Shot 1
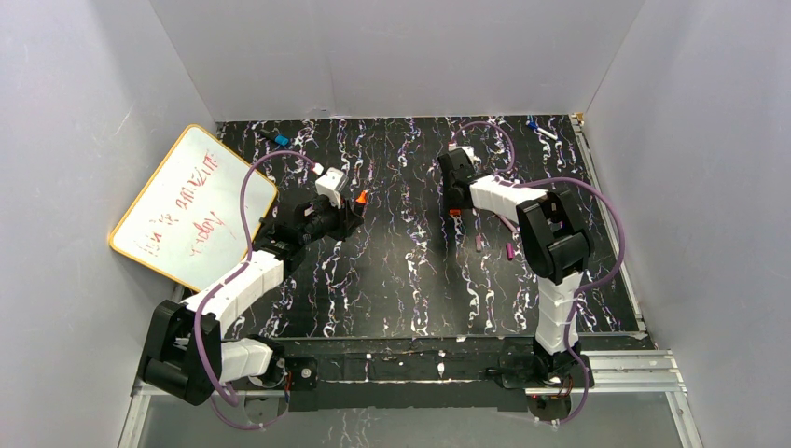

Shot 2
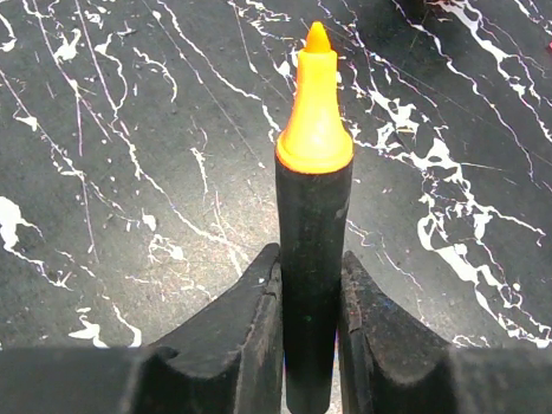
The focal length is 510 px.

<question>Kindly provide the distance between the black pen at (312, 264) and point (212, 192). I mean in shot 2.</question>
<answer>Around 181 millimetres.</answer>
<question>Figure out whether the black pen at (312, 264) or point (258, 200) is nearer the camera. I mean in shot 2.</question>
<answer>The black pen at (312, 264).</answer>
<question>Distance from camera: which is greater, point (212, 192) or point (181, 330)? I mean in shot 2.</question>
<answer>Point (212, 192).</answer>
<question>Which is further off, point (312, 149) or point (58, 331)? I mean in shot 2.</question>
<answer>Point (58, 331).</answer>
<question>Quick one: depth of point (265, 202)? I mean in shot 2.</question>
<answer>Around 293 millimetres.</answer>
